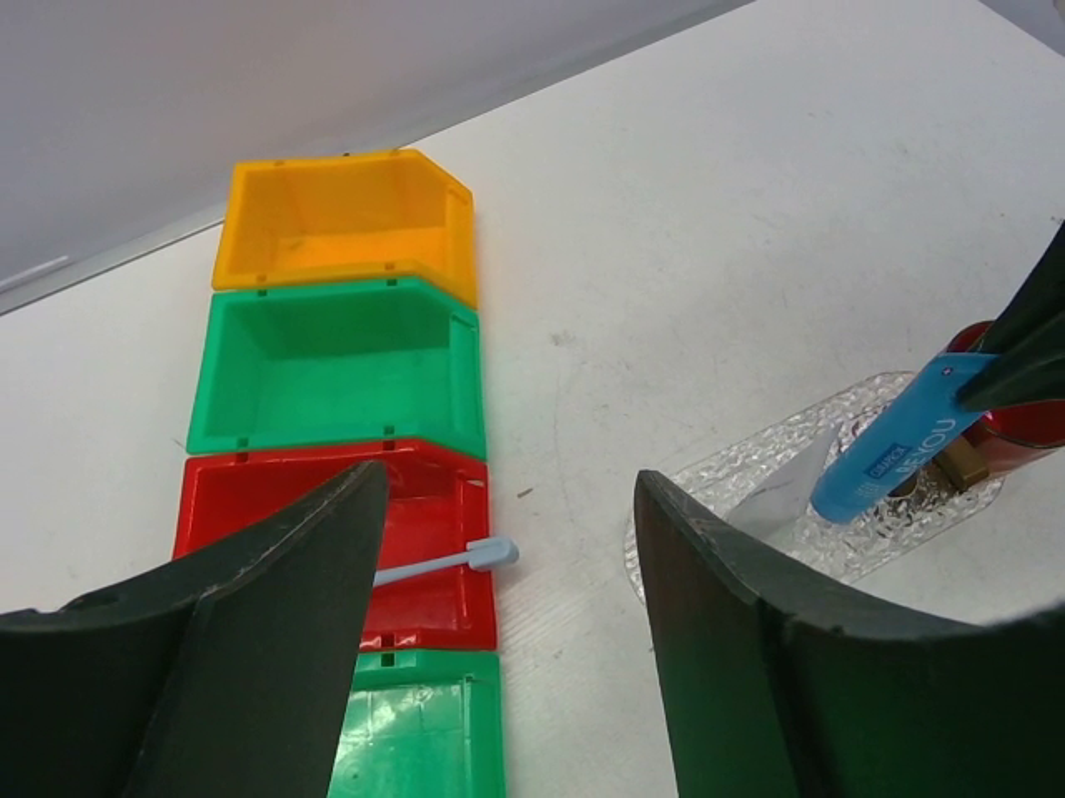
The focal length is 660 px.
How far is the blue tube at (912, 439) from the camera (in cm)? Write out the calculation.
Physical size: about 2.9 cm
Edges: (883, 410), (931, 458)
Size in pixels = sqrt((931 - 883)^2 + (458 - 410)^2) = 68 px
Depth = focal length * physical size / size in pixels = 660 * 2.9 / 68 = 28.1 cm
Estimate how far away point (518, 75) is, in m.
0.664
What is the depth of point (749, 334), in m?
0.516
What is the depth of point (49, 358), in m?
0.522
